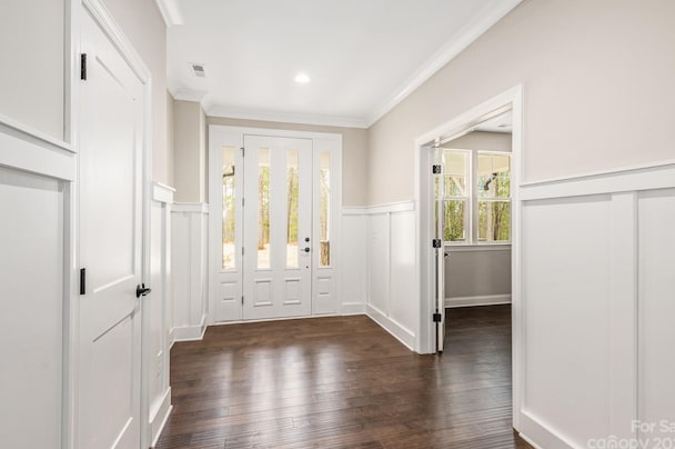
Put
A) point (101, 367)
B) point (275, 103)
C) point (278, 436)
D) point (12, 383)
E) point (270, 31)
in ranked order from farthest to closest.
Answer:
point (275, 103) → point (270, 31) → point (278, 436) → point (101, 367) → point (12, 383)

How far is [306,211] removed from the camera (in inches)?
178

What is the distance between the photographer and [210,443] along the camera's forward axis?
1.93m

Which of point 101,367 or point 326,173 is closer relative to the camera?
point 101,367

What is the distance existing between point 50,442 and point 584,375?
7.22 feet

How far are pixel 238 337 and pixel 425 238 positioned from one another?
2.34 meters

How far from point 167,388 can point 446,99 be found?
10.1 feet

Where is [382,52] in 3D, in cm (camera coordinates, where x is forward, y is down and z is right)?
(285, -147, 38)

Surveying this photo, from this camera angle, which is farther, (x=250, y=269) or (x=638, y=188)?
(x=250, y=269)

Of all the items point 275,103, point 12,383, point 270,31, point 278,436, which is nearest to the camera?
point 12,383

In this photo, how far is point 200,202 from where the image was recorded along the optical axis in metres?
3.74

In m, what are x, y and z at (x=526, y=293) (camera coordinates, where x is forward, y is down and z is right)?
(2.00, 0.42, 1.13)

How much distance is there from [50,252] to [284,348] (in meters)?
2.70

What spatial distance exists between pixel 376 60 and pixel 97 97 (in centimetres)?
233

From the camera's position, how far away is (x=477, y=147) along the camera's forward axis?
522 centimetres

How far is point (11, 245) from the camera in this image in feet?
2.77

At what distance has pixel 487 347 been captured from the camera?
136 inches

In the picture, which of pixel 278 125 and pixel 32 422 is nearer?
pixel 32 422

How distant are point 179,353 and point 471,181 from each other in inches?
180

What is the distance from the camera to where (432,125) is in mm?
3054

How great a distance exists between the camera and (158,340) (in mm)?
2145

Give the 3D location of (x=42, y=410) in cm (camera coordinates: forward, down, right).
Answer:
(97, 54, -85)

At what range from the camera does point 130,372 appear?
169cm
